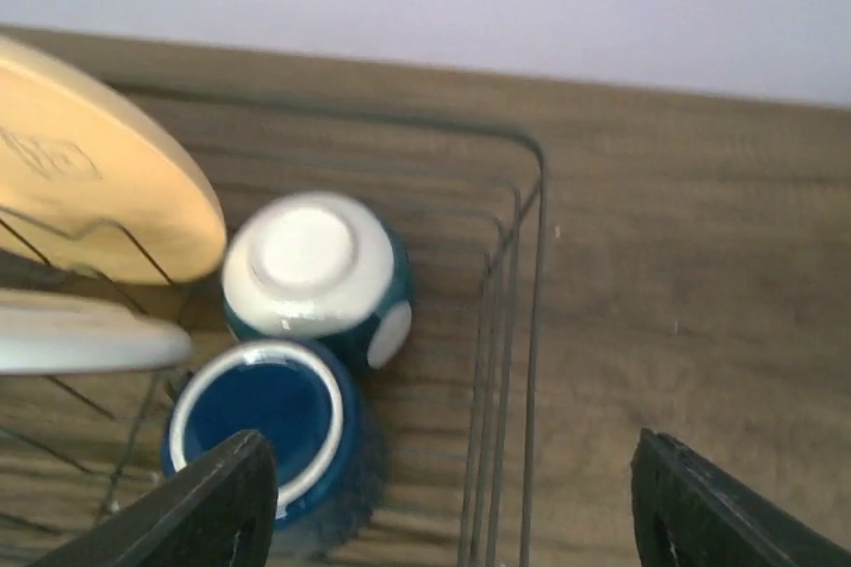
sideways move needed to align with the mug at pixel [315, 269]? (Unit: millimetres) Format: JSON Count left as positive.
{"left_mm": 72}
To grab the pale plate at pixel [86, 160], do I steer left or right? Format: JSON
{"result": "left"}
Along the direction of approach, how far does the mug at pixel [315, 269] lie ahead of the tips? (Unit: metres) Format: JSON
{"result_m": 0.188}
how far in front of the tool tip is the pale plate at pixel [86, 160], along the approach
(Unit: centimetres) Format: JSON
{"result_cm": 21.3}
